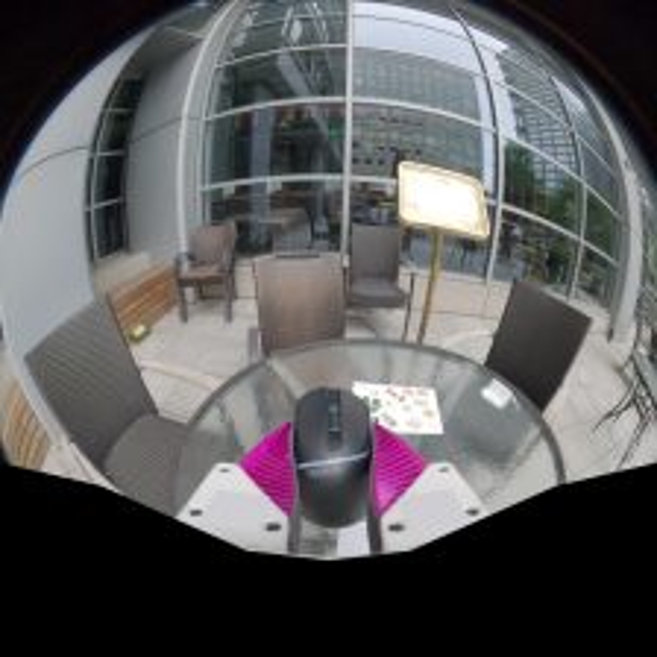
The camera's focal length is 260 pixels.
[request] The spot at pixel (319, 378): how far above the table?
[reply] Its height is 0.00 m.
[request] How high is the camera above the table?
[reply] The camera is at 0.44 m.
